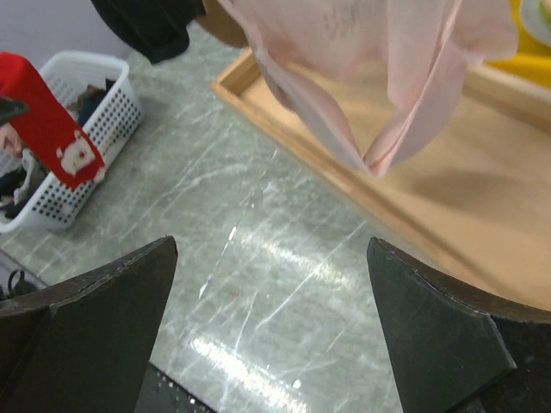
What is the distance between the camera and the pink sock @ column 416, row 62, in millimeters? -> 237
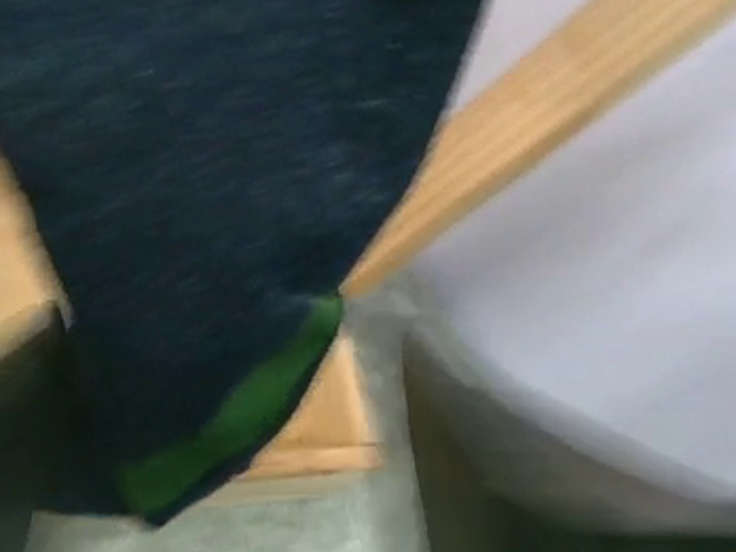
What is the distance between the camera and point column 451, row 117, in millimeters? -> 454
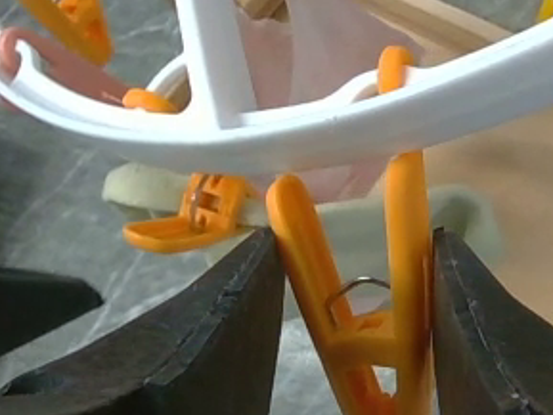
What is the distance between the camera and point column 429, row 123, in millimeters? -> 127
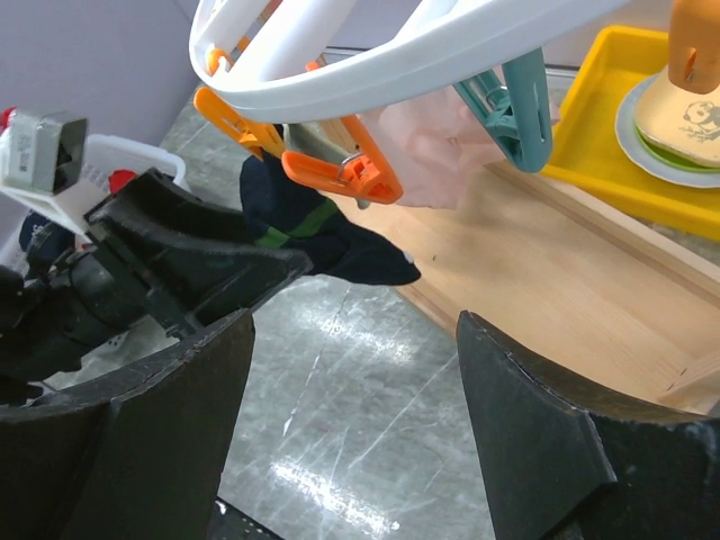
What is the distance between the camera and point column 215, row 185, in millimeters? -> 777
